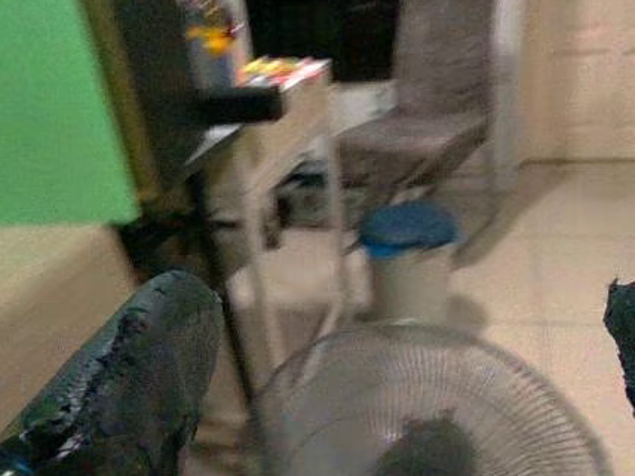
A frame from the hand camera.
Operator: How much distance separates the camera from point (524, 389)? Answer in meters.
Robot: Approximately 0.593m.
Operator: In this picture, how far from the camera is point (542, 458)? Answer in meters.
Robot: Depth: 0.579m.
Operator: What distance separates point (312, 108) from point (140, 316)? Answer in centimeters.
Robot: 110.0cm
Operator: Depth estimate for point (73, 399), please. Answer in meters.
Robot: Roughly 0.067m.
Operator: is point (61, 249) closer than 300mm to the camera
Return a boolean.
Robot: False
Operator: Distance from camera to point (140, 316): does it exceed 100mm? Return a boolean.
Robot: False
